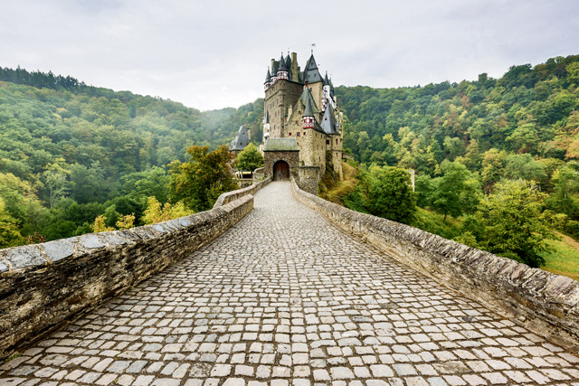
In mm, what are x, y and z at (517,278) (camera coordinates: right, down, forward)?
(2837, 1067, 2959)

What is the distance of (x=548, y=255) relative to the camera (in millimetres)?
23469

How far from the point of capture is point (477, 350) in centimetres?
241

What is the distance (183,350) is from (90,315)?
1.54 m

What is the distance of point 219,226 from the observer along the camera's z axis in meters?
7.45

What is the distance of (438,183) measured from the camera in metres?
37.0

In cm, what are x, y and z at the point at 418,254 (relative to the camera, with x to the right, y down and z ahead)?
(254, 121, 469)

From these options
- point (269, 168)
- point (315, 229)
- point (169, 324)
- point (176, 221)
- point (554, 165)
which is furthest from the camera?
point (554, 165)

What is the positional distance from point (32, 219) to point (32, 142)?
38440 millimetres

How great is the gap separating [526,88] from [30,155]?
13740 cm

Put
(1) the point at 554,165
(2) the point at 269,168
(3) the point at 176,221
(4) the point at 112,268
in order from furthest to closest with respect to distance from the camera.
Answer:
(1) the point at 554,165
(2) the point at 269,168
(3) the point at 176,221
(4) the point at 112,268

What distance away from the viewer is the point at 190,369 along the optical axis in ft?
6.97

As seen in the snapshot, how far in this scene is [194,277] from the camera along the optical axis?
422 centimetres

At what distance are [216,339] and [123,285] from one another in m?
1.99

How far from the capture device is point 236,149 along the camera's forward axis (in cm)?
5291

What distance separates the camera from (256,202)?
15.7 meters

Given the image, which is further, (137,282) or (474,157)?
(474,157)

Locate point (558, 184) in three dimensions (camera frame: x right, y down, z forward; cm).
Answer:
(3897, -118, 3450)

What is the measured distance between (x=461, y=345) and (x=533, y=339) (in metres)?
0.87

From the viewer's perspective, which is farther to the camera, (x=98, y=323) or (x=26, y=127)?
(x=26, y=127)

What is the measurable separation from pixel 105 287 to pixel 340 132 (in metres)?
45.5

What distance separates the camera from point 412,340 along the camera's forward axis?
8.41ft

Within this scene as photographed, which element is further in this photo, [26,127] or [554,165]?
[26,127]
